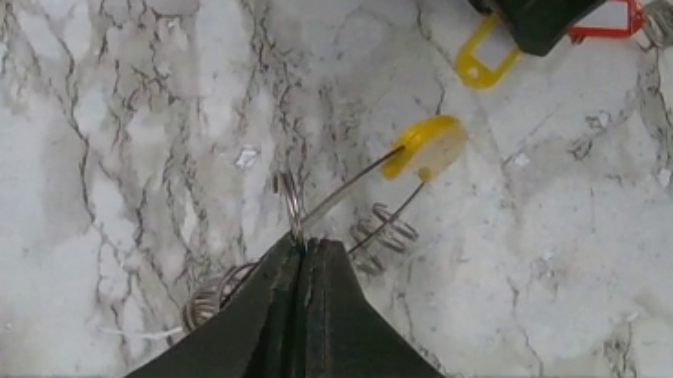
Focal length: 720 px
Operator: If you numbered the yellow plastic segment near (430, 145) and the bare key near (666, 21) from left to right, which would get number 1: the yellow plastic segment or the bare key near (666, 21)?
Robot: the yellow plastic segment
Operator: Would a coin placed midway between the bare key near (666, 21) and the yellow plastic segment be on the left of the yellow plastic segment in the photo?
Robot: no
